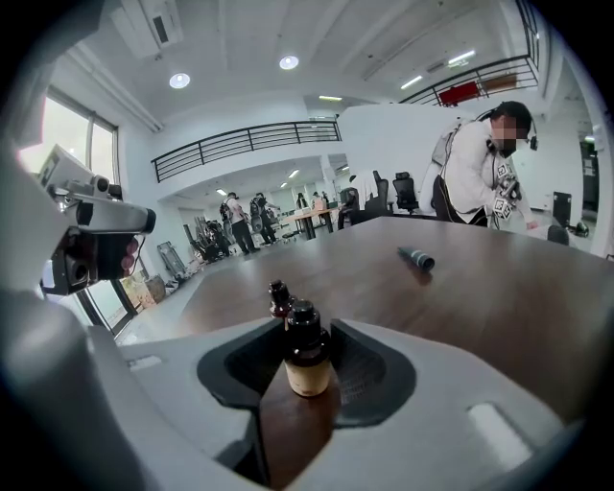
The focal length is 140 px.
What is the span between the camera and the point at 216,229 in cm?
462.2

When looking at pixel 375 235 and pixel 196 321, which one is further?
pixel 375 235

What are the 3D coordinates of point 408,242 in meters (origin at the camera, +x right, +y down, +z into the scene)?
(0.248, -0.012, 0.318)

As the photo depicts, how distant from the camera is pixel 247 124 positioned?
3356mm

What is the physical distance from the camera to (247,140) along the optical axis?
3.415 m

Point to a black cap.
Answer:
[303,315]

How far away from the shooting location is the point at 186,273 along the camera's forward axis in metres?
2.943

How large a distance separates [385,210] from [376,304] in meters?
1.957

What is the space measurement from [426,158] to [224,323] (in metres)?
3.791

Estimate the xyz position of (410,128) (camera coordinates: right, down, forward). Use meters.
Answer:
(2.162, -2.531, 2.168)

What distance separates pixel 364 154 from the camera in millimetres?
3595

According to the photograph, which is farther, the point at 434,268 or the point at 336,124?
the point at 336,124

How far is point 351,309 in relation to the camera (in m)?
0.177

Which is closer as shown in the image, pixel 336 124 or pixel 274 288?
pixel 274 288

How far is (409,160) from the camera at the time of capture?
2.557 m

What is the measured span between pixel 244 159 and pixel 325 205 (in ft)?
10.264

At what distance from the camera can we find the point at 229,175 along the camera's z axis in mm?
3839

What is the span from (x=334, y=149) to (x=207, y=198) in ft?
16.134
